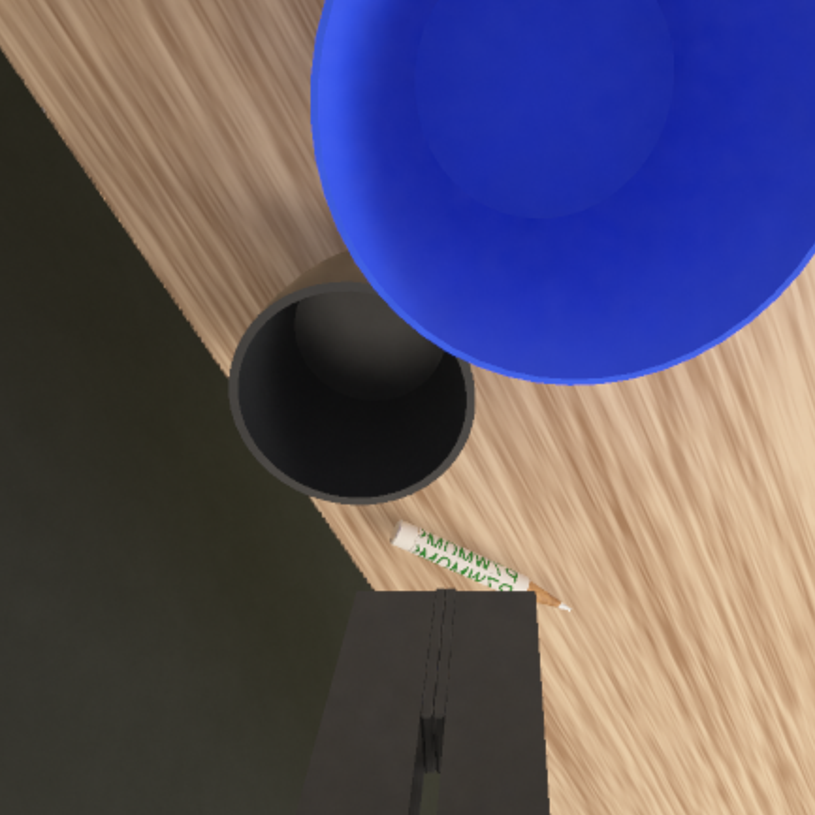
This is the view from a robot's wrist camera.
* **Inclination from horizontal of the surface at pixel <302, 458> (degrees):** 86 degrees
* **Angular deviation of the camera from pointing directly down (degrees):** 26 degrees
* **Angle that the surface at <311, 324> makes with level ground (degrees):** 0 degrees
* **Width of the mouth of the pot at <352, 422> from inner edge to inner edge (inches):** 4.1 inches
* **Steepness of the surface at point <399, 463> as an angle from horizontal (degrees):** 85 degrees
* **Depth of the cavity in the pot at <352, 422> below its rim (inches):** 3.6 inches
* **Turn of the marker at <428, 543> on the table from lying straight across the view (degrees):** 27 degrees
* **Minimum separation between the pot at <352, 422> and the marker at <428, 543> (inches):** 3.1 inches
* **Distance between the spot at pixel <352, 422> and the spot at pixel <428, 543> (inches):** 4.0 inches
